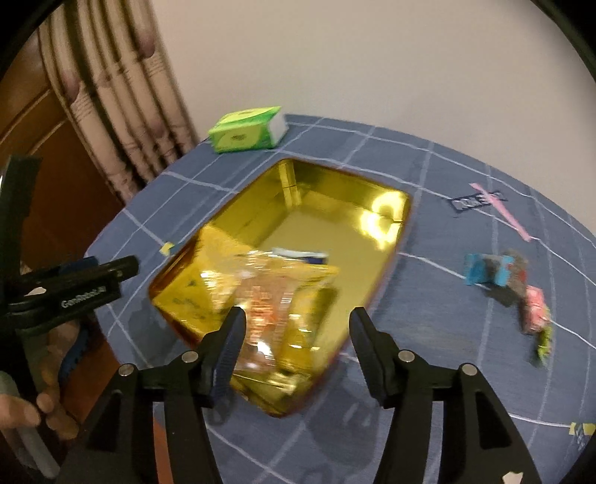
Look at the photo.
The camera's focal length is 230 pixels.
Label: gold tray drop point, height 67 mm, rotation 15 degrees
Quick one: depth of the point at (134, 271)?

170 mm

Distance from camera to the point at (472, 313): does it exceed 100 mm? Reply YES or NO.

YES

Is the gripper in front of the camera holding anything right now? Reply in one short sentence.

No, its two black jaws are open and empty.

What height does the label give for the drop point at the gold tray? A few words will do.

67 mm

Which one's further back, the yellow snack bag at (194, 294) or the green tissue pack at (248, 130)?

The green tissue pack

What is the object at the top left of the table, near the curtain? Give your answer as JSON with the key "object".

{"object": "green and white tissue pack"}

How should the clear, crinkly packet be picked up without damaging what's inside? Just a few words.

Gently, by the wrapper's edge

